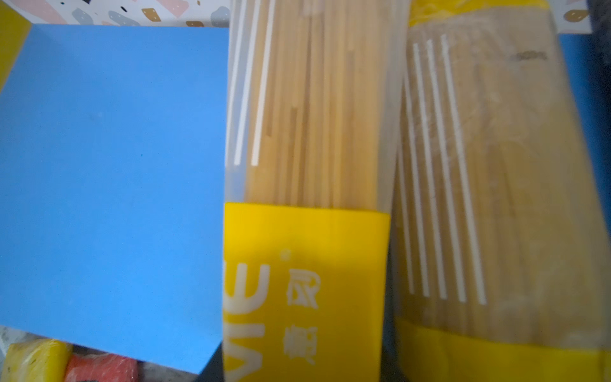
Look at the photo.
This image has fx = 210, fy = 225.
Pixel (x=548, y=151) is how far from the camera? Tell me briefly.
Estimated at 8.4cm.
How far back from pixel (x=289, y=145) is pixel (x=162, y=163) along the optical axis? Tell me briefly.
7.0cm.
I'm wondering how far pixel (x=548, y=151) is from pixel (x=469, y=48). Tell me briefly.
Just about 5.2cm.
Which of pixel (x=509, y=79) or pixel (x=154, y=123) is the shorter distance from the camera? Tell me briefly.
Pixel (x=509, y=79).
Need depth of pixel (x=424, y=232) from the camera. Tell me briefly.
Pixel (x=424, y=232) sits about 9.0cm away.
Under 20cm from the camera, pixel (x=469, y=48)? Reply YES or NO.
YES
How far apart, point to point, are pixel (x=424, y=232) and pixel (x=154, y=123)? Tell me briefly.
16.6cm or so.
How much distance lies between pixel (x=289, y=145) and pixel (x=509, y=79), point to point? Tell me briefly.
It's about 10.1cm.
